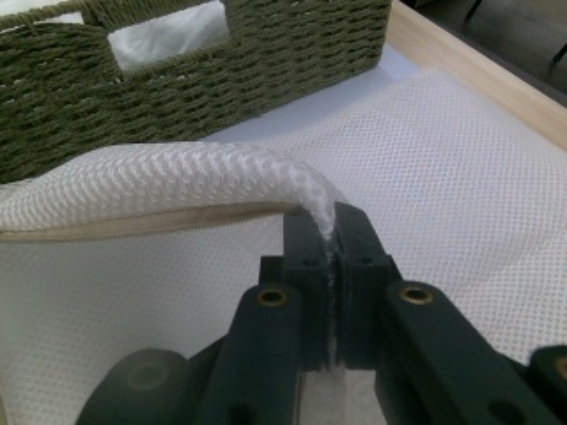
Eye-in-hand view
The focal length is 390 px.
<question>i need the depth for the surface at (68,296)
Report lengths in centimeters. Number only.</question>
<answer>22.6</answer>
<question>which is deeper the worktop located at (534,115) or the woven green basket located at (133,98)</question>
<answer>worktop</answer>
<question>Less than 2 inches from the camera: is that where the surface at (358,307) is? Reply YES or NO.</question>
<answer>NO</answer>
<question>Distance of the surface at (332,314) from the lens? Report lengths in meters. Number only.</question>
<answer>0.082</answer>
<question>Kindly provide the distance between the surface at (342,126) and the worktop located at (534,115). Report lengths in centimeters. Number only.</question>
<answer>19.0</answer>
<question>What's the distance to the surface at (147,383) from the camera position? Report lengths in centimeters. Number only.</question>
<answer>5.2</answer>
